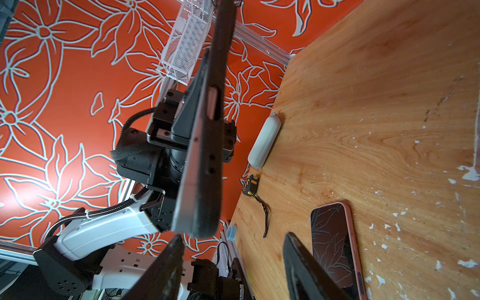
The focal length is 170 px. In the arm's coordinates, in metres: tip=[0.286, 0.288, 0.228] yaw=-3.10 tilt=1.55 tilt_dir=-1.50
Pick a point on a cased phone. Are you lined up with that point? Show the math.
Cased phone: at (333, 245)
Spot straight below the gripper: below the picture
Error right in the picture ≈ -0.076 m
Error up in the picture ≈ 0.098 m
Picture right, in the arm's axes = (cos(yaw), sin(yaw)) = (cos(-3.10), sin(-3.10)) = (-0.999, -0.042)
Picture up, in the arm's axes = (-sin(yaw), cos(yaw)) = (0.042, -0.999)
Move = error right × picture right + error up × picture up = -0.076 × (-0.999, -0.042) + 0.098 × (0.042, -0.999) = (0.080, -0.095) m
New position = tip + move = (0.286, 0.288) + (0.080, -0.095) = (0.366, 0.193) m
Distance to move = √(0.080² + (-0.095)²) = 0.124 m
Lined up (within 0.02 m)? 0.124 ≥ 0.02, so no
